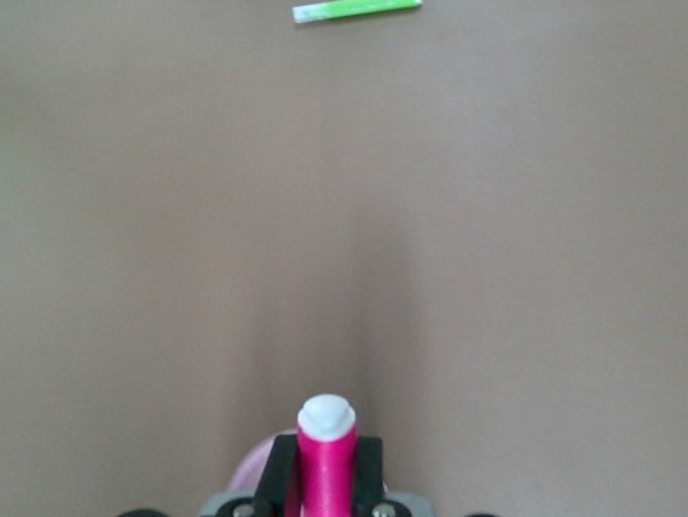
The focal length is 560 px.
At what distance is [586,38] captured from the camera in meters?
0.52

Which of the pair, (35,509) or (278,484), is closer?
(278,484)

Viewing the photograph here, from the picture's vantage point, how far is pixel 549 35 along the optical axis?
0.53 meters

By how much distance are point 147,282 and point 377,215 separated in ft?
0.68

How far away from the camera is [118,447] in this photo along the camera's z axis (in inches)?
17.01

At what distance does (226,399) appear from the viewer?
434 millimetres

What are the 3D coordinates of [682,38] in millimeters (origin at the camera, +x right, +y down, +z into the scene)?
(314, -204, 502)

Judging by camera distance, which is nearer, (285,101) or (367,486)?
(367,486)

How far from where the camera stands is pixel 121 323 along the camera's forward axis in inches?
18.78

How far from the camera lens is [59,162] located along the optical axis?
56.5 centimetres

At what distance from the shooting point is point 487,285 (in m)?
0.44

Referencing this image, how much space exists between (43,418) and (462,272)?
356 millimetres

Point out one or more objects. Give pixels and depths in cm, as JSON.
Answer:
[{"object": "magenta pen", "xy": [328, 498], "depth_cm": 14.3}]

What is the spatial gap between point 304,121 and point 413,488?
338 mm

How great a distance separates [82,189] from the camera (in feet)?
1.79

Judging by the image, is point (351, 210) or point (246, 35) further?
point (246, 35)

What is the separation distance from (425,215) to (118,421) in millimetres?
297

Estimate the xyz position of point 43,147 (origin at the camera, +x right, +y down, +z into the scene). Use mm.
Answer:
(-304, -112, 577)
